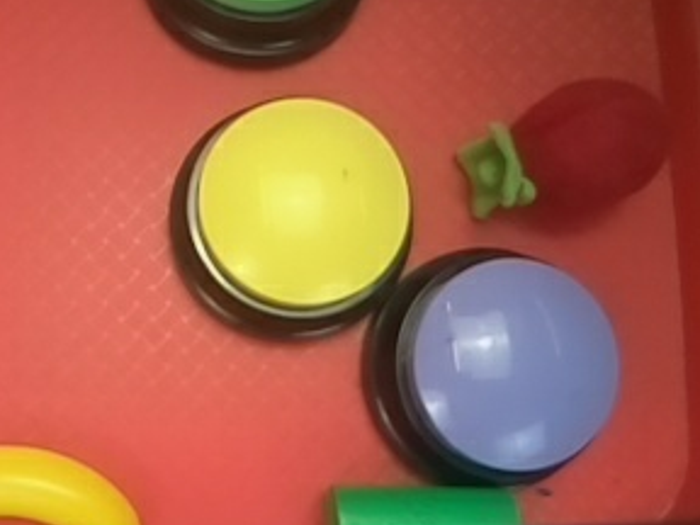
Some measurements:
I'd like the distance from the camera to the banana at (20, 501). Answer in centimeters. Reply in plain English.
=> The depth is 24.0 centimeters.
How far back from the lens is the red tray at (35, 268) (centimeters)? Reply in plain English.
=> The camera is 28.0 centimeters from the red tray at (35, 268).
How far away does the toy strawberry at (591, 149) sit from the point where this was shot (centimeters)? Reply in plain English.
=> The camera is 29.9 centimeters from the toy strawberry at (591, 149).
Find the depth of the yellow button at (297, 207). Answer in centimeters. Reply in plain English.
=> 26.6 centimeters or so.
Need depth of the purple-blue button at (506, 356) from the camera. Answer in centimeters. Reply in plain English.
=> It's roughly 27.6 centimeters from the lens.
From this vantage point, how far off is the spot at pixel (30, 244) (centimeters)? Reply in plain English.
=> About 28.1 centimeters.
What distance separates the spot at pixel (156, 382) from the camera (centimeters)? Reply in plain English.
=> Roughly 28.0 centimeters from the viewpoint.
